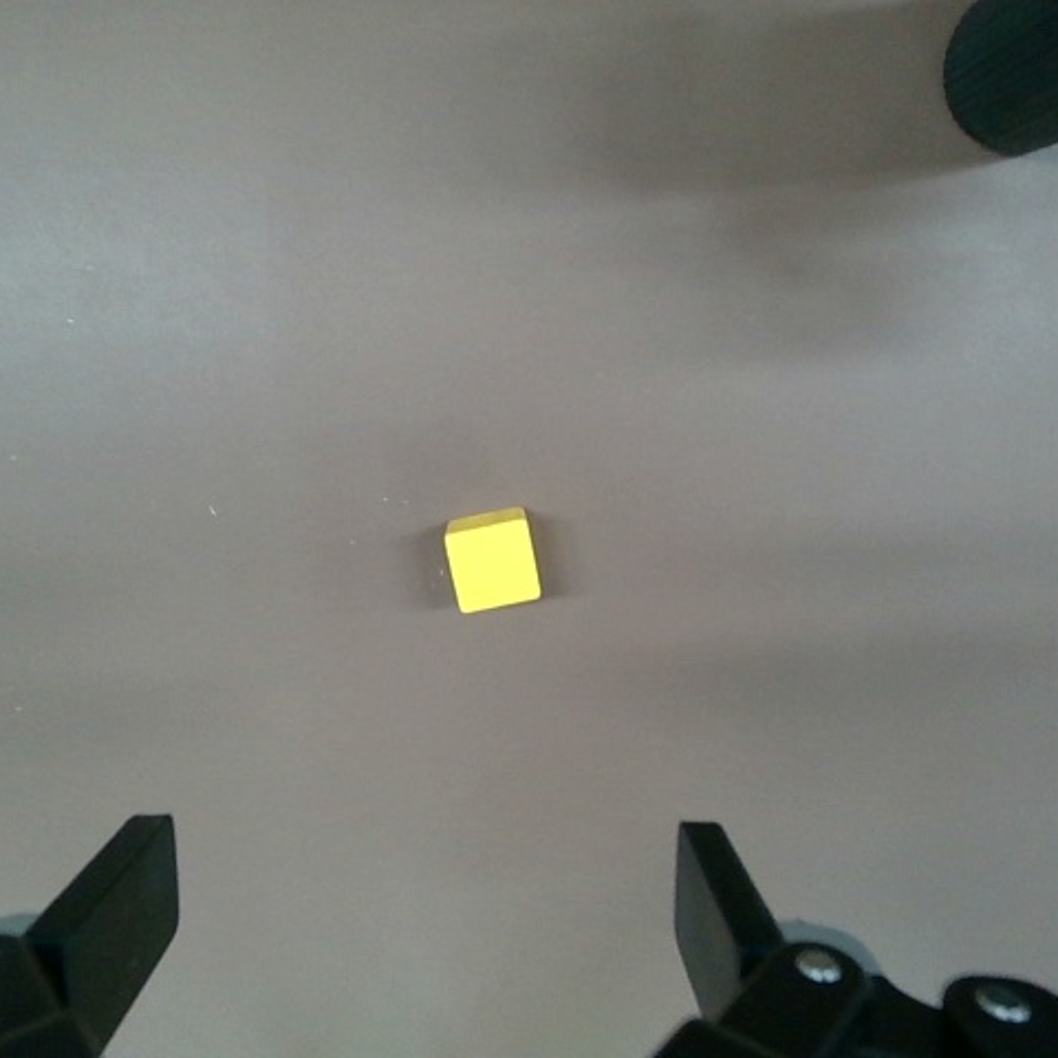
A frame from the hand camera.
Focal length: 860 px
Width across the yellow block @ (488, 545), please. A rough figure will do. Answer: 5 centimetres
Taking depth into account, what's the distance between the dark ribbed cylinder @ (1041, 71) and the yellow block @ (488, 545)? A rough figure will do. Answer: 37 centimetres
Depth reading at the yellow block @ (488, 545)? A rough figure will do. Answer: 50 centimetres
